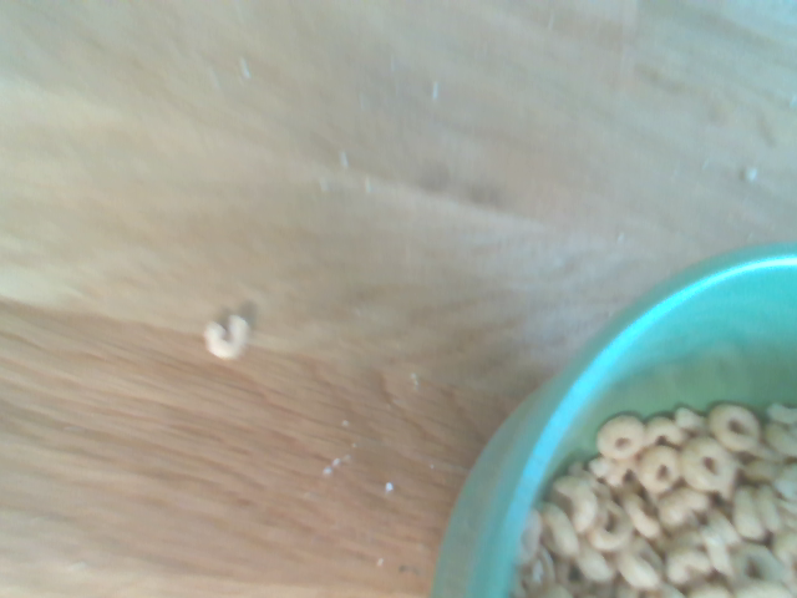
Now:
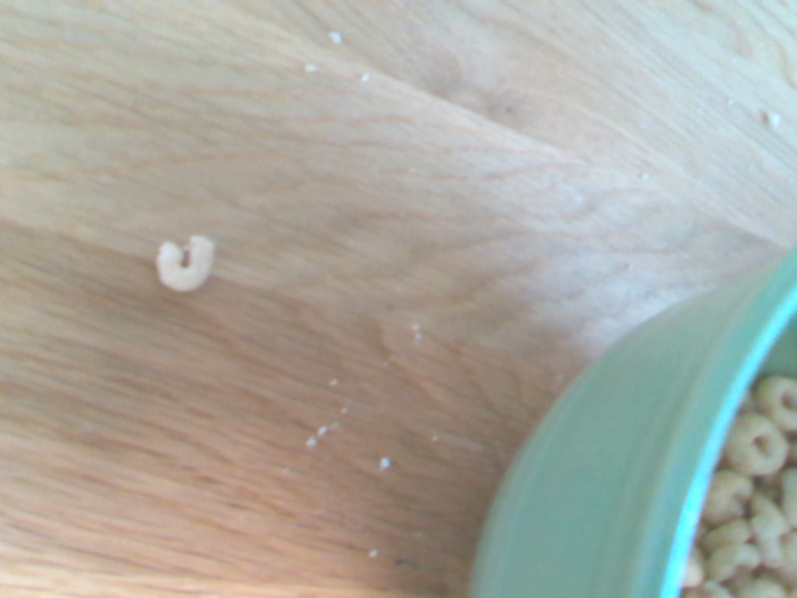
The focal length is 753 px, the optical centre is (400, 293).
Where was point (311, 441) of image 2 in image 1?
[328, 470]
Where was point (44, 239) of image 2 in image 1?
[127, 327]
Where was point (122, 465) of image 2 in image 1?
[184, 489]
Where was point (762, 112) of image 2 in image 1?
[739, 170]
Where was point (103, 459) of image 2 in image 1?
[171, 484]
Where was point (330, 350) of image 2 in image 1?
[342, 399]
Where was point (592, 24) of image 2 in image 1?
[565, 117]
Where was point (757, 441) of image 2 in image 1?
[712, 464]
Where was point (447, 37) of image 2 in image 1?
[434, 144]
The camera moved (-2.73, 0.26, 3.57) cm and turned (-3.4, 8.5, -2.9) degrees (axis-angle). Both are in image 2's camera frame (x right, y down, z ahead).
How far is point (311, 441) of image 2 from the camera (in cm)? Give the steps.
Match in image 1: (328, 470)
Lens distortion: small
Without the rotation = (328, 470) rotated by (3.4, -8.5, 2.9) degrees = (206, 421)
Shift in x = 206 - 311 = -105 px
Pixels from centre = 206 - 400 = -194 px
Depth = (focal length · move right - pixels from centre · move ahead) / shift = (753 · (-2.73) - (-194) · 3.57) / (-105) = (-2055.69 - (-692.58)) / (-105) = -1363.11 / (-105) = 13.0 cm
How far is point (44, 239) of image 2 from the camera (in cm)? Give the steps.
Match in image 1: (127, 327)
Lens distortion: small
Without the rotation = (127, 327) rotated by (3.4, -8.5, 2.9) degrees = (-8, 265)
Shift in x = -8 - 44 = -52 px
Pixels from centre = -8 - 400 = -408 px
Depth = (focal length · move right - pixels from centre · move ahead) / shift = (753 · (-2.73) - (-408) · 3.57) / (-52) = (-2055.69 - (-1456.56)) / (-52) = -599.13 / (-52) = 11.5 cm
